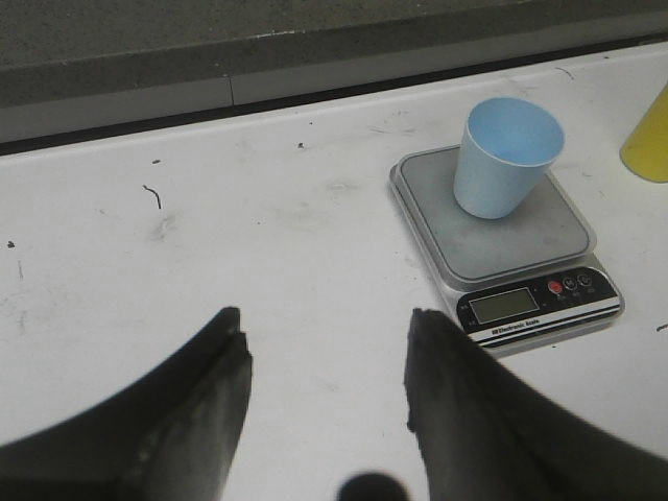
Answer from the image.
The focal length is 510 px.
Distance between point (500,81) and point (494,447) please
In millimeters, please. 605 millimeters
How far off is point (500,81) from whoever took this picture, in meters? 0.618 meters
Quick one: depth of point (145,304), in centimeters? 42.2 centimeters
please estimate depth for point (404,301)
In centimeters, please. 43.8 centimeters
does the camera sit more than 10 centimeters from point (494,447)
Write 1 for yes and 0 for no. 0
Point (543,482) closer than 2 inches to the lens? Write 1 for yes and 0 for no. 0
